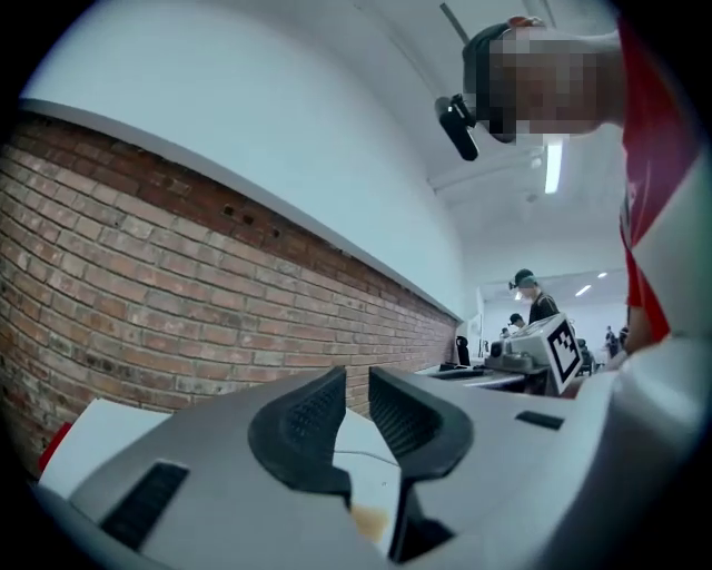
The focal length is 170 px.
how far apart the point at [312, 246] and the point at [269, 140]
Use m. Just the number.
0.469
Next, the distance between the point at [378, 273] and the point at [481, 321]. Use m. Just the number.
3.676
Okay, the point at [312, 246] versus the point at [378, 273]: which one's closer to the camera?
point at [312, 246]
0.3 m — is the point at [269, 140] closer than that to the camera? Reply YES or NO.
NO
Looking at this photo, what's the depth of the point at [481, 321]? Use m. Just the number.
3.366
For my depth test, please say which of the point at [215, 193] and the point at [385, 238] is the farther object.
point at [385, 238]
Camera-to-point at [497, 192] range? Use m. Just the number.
2.043
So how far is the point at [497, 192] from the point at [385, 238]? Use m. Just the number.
2.696
